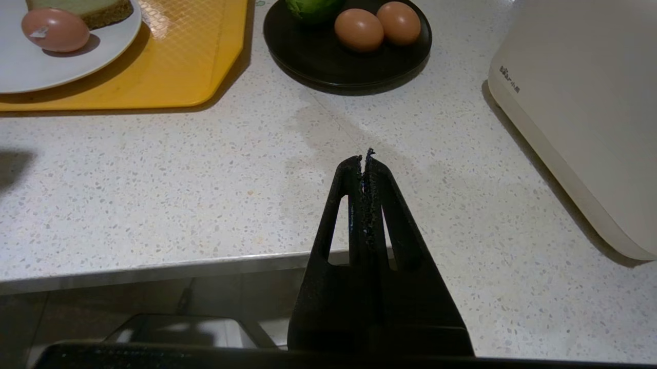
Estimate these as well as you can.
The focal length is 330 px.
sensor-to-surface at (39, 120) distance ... 0.339 metres.
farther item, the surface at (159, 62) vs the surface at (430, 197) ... The surface at (159, 62).
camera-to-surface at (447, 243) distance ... 0.297 metres.
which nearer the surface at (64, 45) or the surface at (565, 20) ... The surface at (565, 20).
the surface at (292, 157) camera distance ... 0.330 metres.
